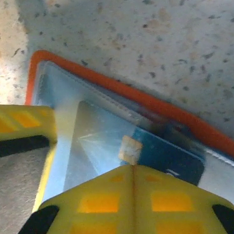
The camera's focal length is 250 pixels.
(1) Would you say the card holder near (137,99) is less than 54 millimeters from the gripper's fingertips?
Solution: Yes
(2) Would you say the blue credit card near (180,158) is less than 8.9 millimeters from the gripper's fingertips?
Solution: No
